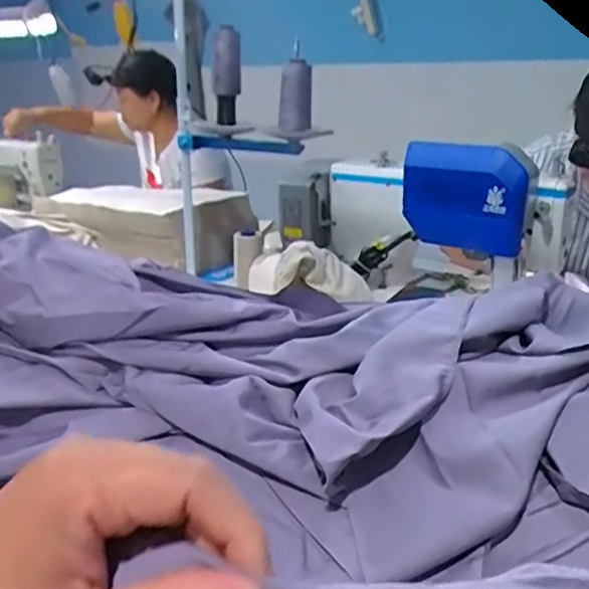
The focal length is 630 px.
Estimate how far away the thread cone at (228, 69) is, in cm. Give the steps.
Edges: (226, 25), (226, 125)
Actual size ≈ 17.4 cm
Size in the image = 125 - 25 = 100 px
Depth = focal length · actual size / size in the image = 630 · 17.4 / 100 = 109.6 cm
